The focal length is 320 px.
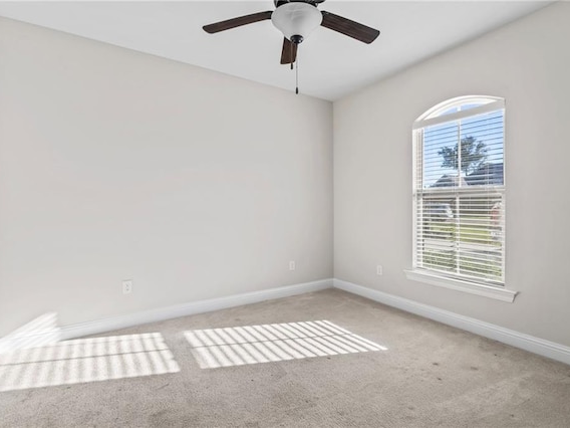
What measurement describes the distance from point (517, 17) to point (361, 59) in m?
1.28

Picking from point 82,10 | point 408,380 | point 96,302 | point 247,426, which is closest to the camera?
point 247,426

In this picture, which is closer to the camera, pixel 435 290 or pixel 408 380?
pixel 408 380

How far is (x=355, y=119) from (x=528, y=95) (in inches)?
76.6

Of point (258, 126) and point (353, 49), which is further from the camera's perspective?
point (258, 126)

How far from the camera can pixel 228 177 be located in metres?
3.64

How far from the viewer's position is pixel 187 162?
3.38 meters

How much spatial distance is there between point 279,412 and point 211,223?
2.15 m

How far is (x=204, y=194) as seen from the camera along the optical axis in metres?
3.49

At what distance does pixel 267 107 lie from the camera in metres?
3.92

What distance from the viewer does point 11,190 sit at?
8.55 ft

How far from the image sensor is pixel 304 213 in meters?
4.27

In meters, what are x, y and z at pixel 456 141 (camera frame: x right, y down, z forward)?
(1.63, -0.69, 3.01)

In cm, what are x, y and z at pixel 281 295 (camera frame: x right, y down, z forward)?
(-4, 103, 403)

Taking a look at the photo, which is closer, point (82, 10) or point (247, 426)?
point (247, 426)

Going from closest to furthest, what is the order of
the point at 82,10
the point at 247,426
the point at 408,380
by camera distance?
the point at 247,426, the point at 408,380, the point at 82,10

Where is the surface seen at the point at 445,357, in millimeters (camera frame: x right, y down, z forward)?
(1217, 1085, 2401)

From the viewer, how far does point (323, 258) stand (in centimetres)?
446

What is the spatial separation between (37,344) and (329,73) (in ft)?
12.2

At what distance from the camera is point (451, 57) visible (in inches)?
118

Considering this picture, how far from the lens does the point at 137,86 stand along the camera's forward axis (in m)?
3.10

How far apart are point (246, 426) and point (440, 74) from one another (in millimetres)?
3323

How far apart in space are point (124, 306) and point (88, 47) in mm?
2358
